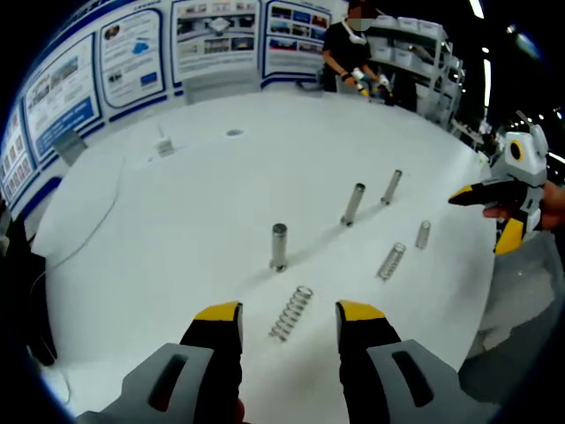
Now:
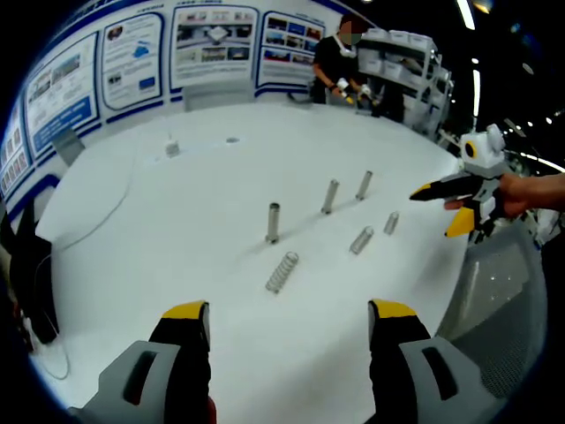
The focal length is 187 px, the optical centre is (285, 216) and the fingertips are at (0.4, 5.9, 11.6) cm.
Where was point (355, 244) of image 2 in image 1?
[384, 267]
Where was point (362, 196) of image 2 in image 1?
[388, 200]
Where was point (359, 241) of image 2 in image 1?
[389, 263]
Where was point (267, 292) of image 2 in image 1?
[273, 339]
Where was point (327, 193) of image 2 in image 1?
[350, 201]
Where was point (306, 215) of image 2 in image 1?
[322, 230]
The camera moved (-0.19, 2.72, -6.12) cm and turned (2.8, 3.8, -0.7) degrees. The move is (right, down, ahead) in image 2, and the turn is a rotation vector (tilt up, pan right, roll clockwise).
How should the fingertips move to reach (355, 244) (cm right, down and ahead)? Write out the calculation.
Same point in image 1: (384, 267)
Lens distortion: too large to triangulate
Depth ~ 24.0 cm
Right of the camera ~ 9.5 cm
Down from the camera ~ 3.8 cm
Offset = (right, down, depth) - fingertips = (9.5, 3.8, 24.0) - (0.4, 5.9, 11.6) = (9.1, -2.1, 12.4) cm
If I closed now, would that point be between the fingertips? no
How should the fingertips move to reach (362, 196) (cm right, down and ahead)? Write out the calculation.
Same point in image 1: (388, 200)
Lens distortion: large, but it mostly cancels out here
With the camera's turn undone = (388, 200) rotated by (-2.8, -3.8, 0.7) degrees = (372, 211)
Disparity in y = 211 - 196 = 15 px
Pixels from centre = 211 - 216 = -5 px
Depth = (focal length * move down - pixels from centre * move ahead) / disparity = (187 * 2.72 - (-5) * (-6.12)) / 15 = (508.64 - 30.6) / 15 = 478.04 / 15 = 31.9 cm
Right of the camera ~ 14.0 cm
Down from the camera ~ -3.6 cm
Offset = (right, down, depth) - fingertips = (14.0, -3.6, 31.9) - (0.4, 5.9, 11.6) = (13.6, -9.5, 20.3) cm
If I closed now, would that point be between the fingertips? no
